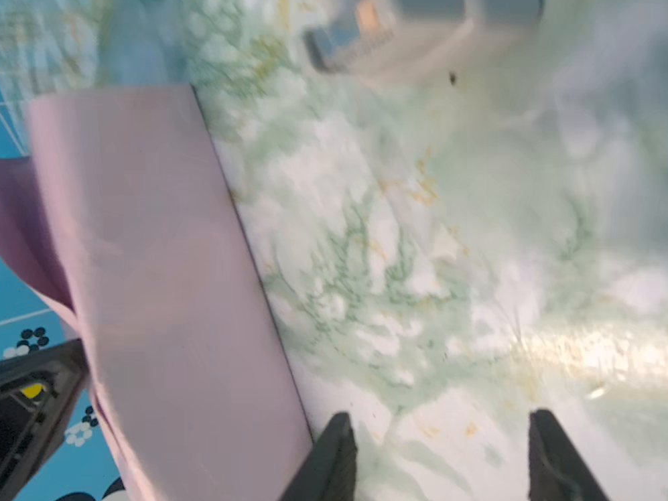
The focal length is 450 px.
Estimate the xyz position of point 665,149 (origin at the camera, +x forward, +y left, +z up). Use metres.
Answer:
(0.087, -0.075, 0.021)

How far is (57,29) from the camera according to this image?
431 mm

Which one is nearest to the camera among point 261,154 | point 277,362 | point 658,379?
point 658,379

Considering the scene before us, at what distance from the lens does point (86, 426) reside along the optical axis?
2.896 feet

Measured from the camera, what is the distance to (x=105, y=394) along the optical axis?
0.784 feet

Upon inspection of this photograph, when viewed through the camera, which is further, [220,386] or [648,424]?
[220,386]

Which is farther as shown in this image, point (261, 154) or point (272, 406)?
point (272, 406)

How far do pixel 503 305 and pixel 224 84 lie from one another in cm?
17.4

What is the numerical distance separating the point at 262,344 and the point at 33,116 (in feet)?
0.490

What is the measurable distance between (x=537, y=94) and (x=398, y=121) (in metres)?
0.053

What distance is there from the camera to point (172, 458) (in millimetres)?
250

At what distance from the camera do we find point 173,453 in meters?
0.250

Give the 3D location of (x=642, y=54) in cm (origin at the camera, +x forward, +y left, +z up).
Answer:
(8.3, -6.8, 4.0)

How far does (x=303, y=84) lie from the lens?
0.185 metres

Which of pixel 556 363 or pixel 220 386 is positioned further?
pixel 220 386

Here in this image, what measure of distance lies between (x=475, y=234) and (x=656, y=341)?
0.191ft

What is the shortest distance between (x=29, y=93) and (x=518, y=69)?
2.133ft

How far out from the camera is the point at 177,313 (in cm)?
25.3

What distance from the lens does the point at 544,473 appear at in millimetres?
74

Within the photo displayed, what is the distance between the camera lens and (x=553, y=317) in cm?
12.9

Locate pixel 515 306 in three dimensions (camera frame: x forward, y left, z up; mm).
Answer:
(139, -59, -17)

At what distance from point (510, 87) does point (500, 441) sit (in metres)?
0.123

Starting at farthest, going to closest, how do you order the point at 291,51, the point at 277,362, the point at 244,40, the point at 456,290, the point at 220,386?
the point at 277,362 → the point at 220,386 → the point at 244,40 → the point at 291,51 → the point at 456,290
